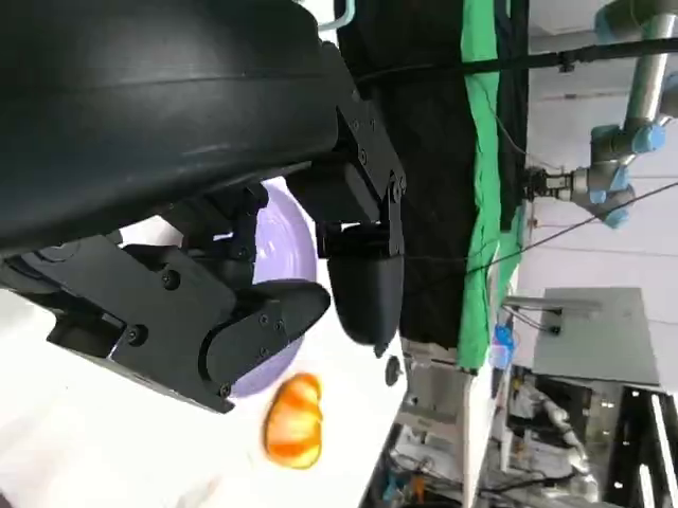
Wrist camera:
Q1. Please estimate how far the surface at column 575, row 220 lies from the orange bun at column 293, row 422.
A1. 172.7 centimeters

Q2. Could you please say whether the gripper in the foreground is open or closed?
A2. The gripper is open, with a gap between its fingers.

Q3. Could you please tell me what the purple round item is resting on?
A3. A white tabletop

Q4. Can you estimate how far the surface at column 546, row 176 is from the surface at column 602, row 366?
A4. 57.8 centimeters

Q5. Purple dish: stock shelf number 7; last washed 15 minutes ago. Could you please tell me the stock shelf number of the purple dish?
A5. Shelf number 7

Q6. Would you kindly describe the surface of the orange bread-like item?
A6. Shiny, with segmented ridges

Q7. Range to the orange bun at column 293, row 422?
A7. 42.5 centimeters

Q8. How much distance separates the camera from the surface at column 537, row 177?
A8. 128.2 centimeters

